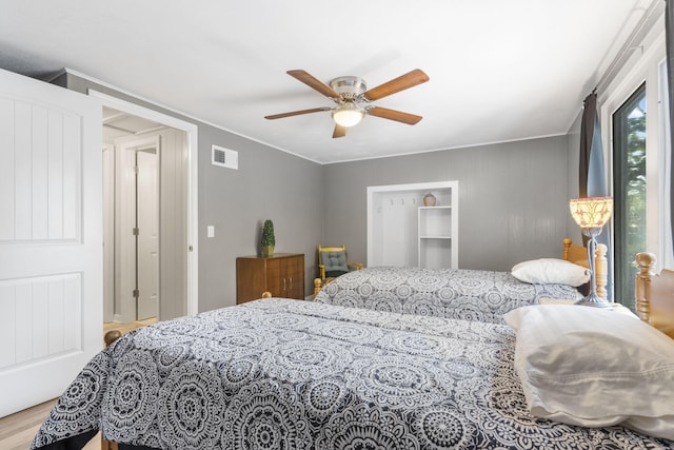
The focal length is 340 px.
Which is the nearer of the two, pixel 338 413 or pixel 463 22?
pixel 338 413

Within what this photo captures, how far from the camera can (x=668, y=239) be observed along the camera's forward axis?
1660 millimetres

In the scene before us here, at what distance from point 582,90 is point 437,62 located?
138 cm

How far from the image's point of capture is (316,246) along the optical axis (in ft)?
17.8

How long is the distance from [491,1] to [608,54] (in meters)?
1.07

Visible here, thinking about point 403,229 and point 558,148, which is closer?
point 558,148

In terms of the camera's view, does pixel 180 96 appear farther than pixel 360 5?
Yes

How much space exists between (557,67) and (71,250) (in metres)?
3.61

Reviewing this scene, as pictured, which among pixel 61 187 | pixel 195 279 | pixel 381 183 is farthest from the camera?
pixel 381 183

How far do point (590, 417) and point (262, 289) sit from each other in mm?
3315

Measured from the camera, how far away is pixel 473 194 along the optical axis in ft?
14.9

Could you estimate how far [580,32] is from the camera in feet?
6.32

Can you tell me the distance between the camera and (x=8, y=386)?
2066 mm

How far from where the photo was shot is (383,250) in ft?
18.5

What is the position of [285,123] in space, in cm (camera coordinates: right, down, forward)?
(-55, -109, 363)

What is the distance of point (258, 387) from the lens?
1.03 metres

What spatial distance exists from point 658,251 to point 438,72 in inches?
66.5

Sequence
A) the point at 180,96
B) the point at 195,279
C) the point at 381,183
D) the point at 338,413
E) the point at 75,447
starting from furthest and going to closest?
the point at 381,183 > the point at 195,279 > the point at 180,96 > the point at 75,447 > the point at 338,413

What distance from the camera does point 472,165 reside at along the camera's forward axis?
14.9 ft

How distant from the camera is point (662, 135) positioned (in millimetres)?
1675

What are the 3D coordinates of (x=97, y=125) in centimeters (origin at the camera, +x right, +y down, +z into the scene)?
(-177, -73, 248)

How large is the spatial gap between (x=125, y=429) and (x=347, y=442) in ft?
2.81

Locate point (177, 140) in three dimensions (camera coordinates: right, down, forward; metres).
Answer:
(-1.67, -0.88, 3.52)
